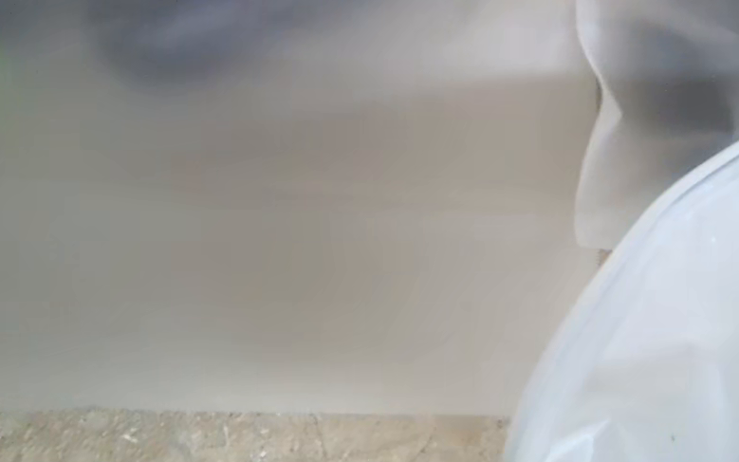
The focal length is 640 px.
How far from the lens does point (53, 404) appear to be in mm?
209

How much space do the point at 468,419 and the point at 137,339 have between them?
105 mm

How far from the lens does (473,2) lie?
8.67 inches

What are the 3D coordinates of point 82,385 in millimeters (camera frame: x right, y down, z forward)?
(-79, 40, 210)

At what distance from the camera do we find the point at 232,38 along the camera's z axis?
208mm

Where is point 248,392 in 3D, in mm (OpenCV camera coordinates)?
(-34, 45, 213)

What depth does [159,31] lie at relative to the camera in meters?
0.205

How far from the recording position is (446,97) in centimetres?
22.1

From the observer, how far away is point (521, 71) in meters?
0.220

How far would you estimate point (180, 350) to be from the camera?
8.40 inches

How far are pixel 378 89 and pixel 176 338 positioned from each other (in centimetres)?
9.6

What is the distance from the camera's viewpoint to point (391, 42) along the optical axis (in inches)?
8.52

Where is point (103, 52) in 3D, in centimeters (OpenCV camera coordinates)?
(-7.6, -5.1, 20.5)

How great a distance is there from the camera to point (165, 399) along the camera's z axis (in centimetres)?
21.1
